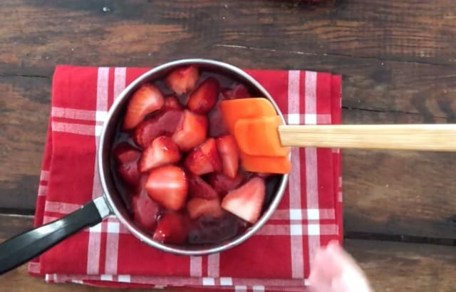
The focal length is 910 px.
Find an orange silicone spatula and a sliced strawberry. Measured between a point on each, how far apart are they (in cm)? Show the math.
Orange silicone spatula: at (282, 137), depth ≈ 73.6 cm
Sliced strawberry: at (157, 127), depth ≈ 77.3 cm
Offset in the image plane ≈ 10.4 cm
Depth offset = 77.3 - 73.6 = 3.7 cm
Distance = sqrt(offset in the image plane^2 + depth offset^2) = sqrt(10.4^2 + 3.7^2) = 11.0 cm
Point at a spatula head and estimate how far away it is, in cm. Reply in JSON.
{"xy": [256, 134], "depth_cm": 74.9}
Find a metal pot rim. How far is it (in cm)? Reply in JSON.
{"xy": [104, 171], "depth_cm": 75.5}
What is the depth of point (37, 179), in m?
0.84
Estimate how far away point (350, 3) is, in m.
0.86
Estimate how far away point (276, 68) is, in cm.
85.0
